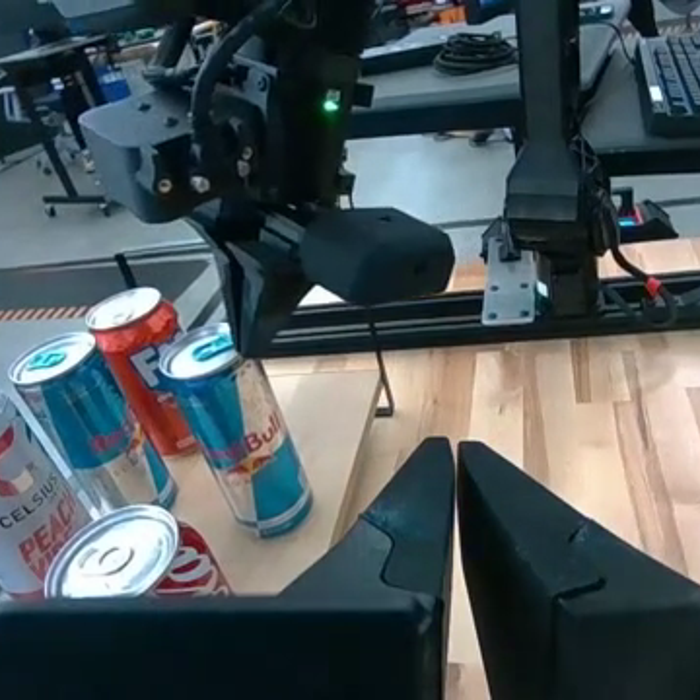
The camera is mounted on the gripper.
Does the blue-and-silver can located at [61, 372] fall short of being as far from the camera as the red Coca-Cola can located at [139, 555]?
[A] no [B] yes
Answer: [A]
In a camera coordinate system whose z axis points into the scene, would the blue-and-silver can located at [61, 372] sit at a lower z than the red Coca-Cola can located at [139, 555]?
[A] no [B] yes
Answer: [A]
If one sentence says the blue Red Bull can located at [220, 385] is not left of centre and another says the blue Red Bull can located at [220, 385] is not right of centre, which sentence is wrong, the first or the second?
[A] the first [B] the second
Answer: [A]
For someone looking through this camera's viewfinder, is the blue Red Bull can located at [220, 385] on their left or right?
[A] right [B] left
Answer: [B]
